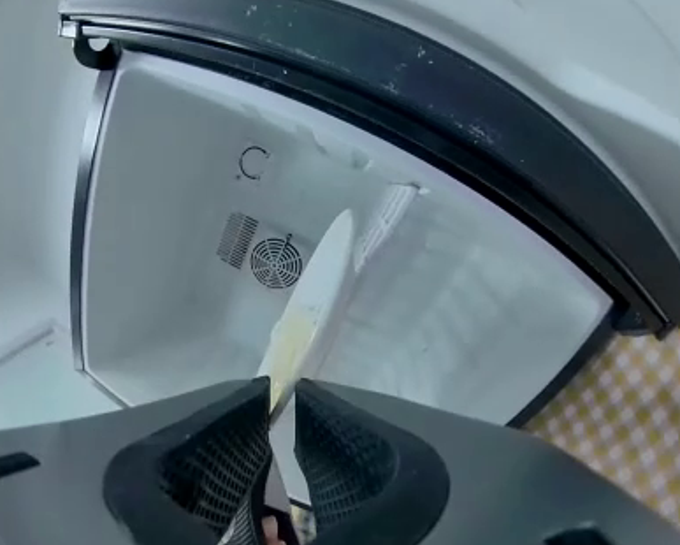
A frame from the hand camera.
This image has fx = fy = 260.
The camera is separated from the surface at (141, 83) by 14.1cm.
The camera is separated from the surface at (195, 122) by 23.0cm.
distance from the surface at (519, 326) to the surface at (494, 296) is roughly 5.8cm
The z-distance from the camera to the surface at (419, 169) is 14.8cm.
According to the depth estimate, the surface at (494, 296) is 29.8cm from the camera.
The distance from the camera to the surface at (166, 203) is 25.7cm.
